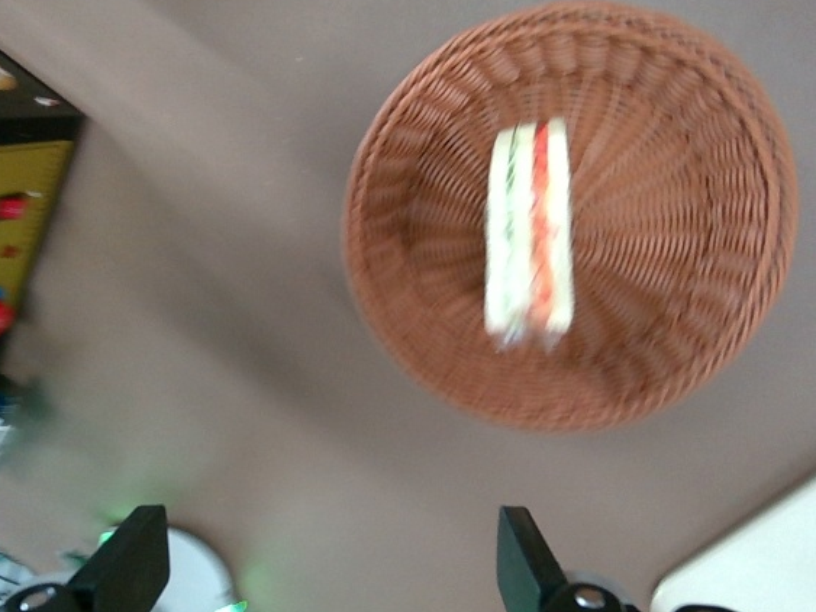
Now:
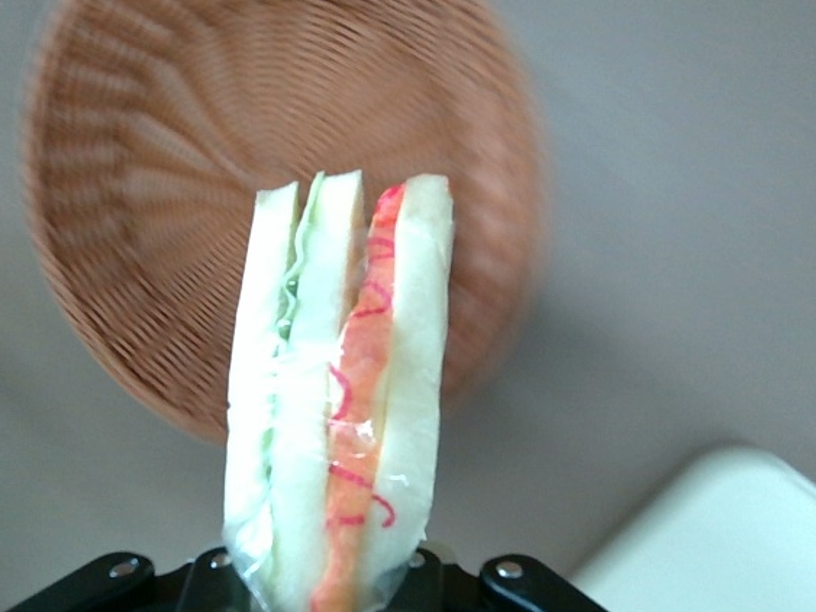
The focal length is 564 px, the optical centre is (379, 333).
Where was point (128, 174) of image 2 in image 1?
[411, 206]
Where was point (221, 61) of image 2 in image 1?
[505, 119]
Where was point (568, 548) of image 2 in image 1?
[740, 500]
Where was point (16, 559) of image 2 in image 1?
[263, 494]
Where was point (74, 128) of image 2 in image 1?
[385, 175]
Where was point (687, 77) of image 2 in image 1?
out of view
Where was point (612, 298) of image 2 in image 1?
[811, 316]
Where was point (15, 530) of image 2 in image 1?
[265, 472]
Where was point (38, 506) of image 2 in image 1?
[287, 456]
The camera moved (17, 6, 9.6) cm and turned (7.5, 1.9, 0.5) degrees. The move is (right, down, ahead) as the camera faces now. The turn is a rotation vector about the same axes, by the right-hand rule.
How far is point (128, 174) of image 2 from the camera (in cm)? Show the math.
Same point in image 1: (411, 206)
Lens distortion: small
Corrected for the turn = (411, 206) rotated by (-7.5, -1.9, -0.5) degrees = (391, 282)
Parallax in x = 391 - 128 = 263 px
Pixels from centre = 391 - 379 = 12 px
Depth = (focal length * move right - pixels from centre * move ahead) / parallax = (564 * 17 - 12 * 9.6) / 263 = (9588 - 115.2) / 263 = 9472.8 / 263 = 36.0 cm
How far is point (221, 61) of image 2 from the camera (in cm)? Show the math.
Same point in image 1: (505, 119)
Lens distortion: small
Corrected for the turn = (505, 119) rotated by (-7.5, -1.9, -0.5) degrees = (479, 200)
Parallax in x = 479 - 221 = 258 px
Pixels from centre = 479 - 379 = 100 px
Depth = (focal length * move right - pixels from centre * move ahead) / parallax = (564 * 17 - 100 * 9.6) / 258 = (9588 - 960) / 258 = 8628 / 258 = 33.4 cm
